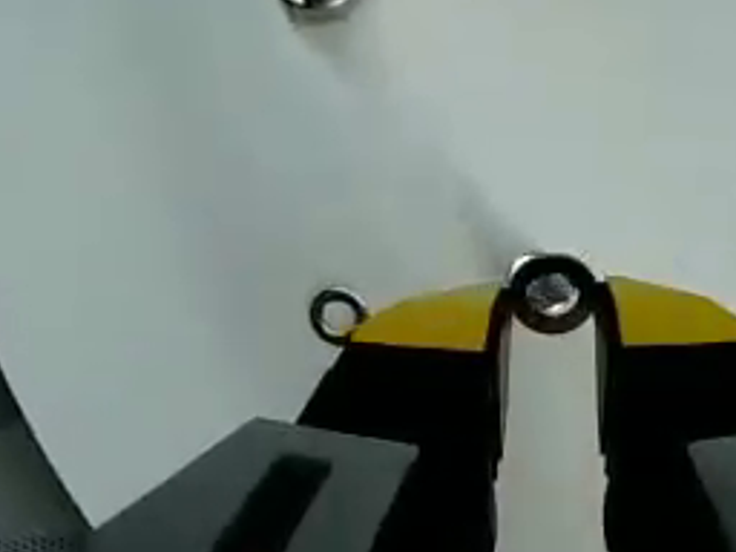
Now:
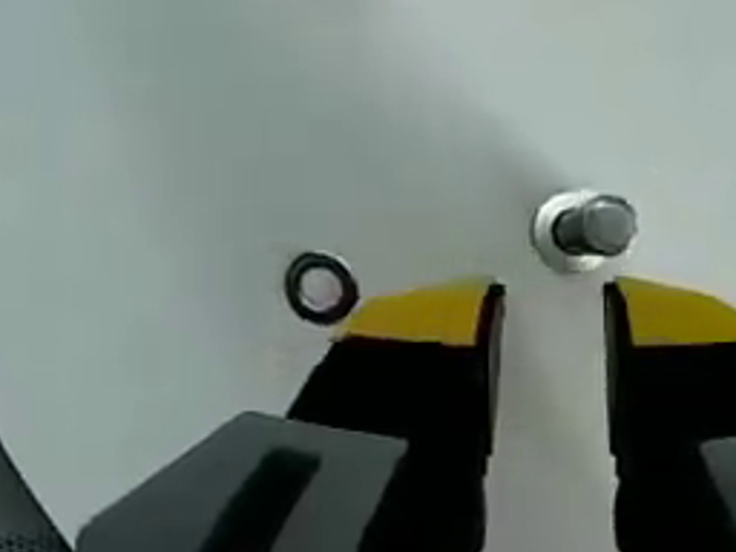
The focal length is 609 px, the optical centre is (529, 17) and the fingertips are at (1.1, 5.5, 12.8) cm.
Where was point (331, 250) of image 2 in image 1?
[348, 289]
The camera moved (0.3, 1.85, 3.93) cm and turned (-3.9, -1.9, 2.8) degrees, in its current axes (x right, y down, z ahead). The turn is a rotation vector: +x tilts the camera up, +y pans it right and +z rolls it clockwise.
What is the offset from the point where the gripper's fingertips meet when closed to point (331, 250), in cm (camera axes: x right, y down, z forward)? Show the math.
Match in image 1: (348, 289)
Lens distortion: significant, but it mostly cancels in the depth
Corrected for the turn = (348, 289) rotated by (3.9, 1.9, -2.8) degrees = (386, 246)
Disparity in x = 386 - 331 = 55 px
Pixels from centre = 386 - 529 = -143 px
Depth = (focal length · move right - pixels from centre · move ahead) / disparity = (609 · 0.3 - (-143) · 3.93) / 55 = (182.7 - (-561.99)) / 55 = 744.69 / 55 = 13.5 cm
Right of the camera ≈ -4.8 cm
Down from the camera ≈ 5.7 cm
Offset = (right, down, depth) - fingertips = (-4.8, 5.7, 13.5) - (1.1, 5.5, 12.8) = (-5.9, 0.2, 0.7) cm
If I closed now, would that point be between the fingertips? no
